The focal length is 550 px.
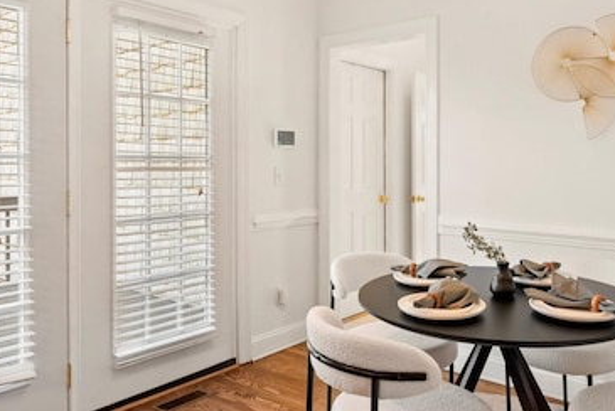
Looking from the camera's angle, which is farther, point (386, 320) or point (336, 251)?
point (336, 251)

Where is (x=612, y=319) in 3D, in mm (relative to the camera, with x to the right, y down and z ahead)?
(953, 357, 1599)

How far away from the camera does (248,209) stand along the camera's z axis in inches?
140

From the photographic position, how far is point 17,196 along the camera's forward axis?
103 inches

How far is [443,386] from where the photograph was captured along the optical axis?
5.93 feet

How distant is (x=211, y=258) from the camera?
3.38 meters

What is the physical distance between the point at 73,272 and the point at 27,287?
203 millimetres

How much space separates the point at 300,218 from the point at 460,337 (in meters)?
2.43

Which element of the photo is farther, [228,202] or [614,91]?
[228,202]

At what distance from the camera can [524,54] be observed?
290 centimetres

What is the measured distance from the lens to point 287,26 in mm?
3769

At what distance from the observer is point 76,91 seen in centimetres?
278

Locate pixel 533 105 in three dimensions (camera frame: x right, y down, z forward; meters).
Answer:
(1.26, -0.56, 2.88)

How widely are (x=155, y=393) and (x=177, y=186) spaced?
1.15 meters

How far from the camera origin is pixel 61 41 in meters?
2.72

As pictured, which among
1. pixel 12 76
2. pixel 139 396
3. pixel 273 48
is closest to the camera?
pixel 12 76

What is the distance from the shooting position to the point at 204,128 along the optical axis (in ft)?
10.8

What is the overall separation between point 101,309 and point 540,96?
2.56m

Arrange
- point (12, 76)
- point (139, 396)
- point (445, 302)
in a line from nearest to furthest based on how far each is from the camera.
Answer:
point (445, 302) → point (12, 76) → point (139, 396)

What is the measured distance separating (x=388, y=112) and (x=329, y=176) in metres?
1.14

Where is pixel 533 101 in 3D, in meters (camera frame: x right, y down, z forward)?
(1.26, -0.58, 2.88)

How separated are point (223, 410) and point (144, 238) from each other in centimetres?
100
